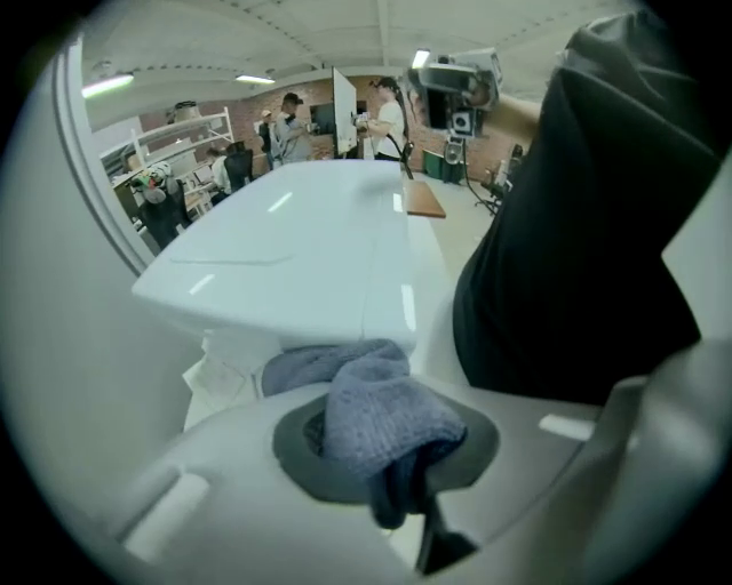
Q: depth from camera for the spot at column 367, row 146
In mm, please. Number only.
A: 2953
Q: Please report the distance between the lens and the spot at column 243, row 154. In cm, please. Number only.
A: 148.2
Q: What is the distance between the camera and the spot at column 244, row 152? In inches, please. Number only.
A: 58.4
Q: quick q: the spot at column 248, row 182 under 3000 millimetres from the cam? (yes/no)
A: yes
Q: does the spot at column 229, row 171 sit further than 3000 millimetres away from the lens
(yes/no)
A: no
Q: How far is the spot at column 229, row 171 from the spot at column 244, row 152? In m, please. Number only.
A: 0.311
